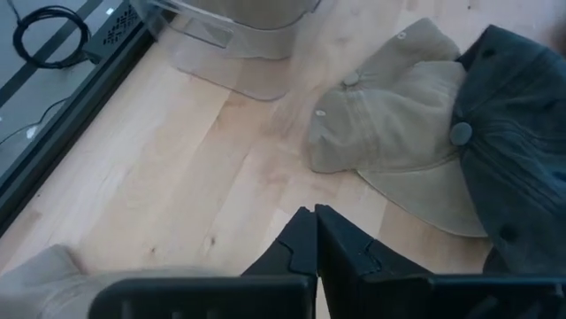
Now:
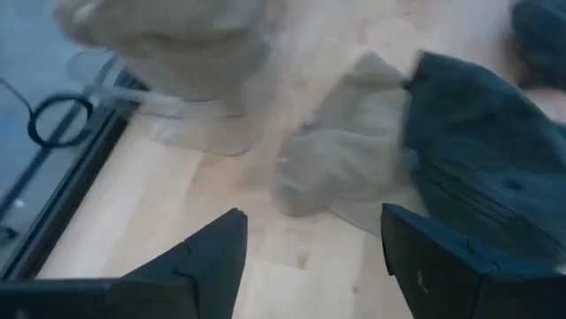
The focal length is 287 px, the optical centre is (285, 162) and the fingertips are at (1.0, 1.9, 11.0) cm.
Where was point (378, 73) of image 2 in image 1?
[432, 42]
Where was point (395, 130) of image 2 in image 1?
[446, 102]
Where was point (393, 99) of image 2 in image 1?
[446, 71]
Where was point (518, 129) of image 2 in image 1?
out of view
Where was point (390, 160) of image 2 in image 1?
[436, 132]
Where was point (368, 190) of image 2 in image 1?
[405, 158]
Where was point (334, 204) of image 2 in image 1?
[365, 167]
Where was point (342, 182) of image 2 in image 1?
[383, 145]
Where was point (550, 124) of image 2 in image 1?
out of view
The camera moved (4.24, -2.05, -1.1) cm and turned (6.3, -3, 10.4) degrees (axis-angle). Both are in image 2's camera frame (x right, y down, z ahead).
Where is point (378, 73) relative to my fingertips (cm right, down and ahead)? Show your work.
Match in image 1: (432, 42)
Lens distortion: small
With the camera's turn undone = (432, 42) rotated by (-6.3, 3, -10.4) degrees = (423, 50)
Parallax in x = 423 − 378 = 45 px
Pixels from centre = 423 − 285 = 138 px
Depth = (focal length × move right − pixels from centre × move ahead) / parallax = (287 × 4.24 − 138 × (-1.1)) / 45 = (1216.88 − (-151.8)) / 45 = 1368.68 / 45 = 30.4 cm
Right of the camera ≈ 10.0 cm
Down from the camera ≈ -9.5 cm
Offset = (right, down, depth) − fingertips = (10.0, -9.5, 30.4) − (1.0, 1.9, 11.0) = (9.0, -11.4, 19.4) cm
Between the fingers? no
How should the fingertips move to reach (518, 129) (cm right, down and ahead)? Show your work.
Match in image 1: out of view, so can't triangulate
Depth by eye ≈ 22.0 cm
Right of the camera ≈ 18.1 cm
Down from the camera ≈ -2.6 cm
Offset = (right, down, depth) − fingertips = (18.1, -2.6, 22.0) − (1.0, 1.9, 11.0) = (17.1, -4.5, 11.0) cm
Between the fingers? no
